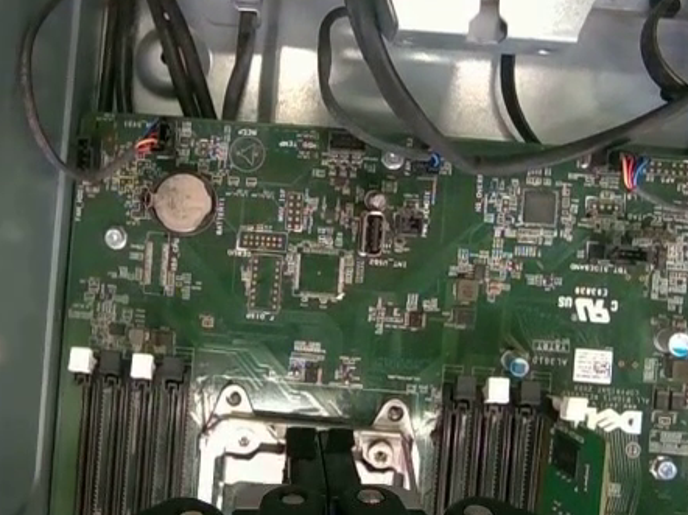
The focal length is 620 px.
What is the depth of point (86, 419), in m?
0.21
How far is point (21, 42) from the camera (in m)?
0.18
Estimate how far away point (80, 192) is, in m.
0.22
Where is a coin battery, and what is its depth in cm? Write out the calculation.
Pixel: (182, 203)
Edges: (165, 227), (200, 178)
Apparent span = sqrt((200 - 165)^2 + (227 - 178)^2) = 60 px
Real span: about 2.1 cm
Distance = focal length * real span / apparent span = 620 * 2.1 / 60 = 21.7 cm
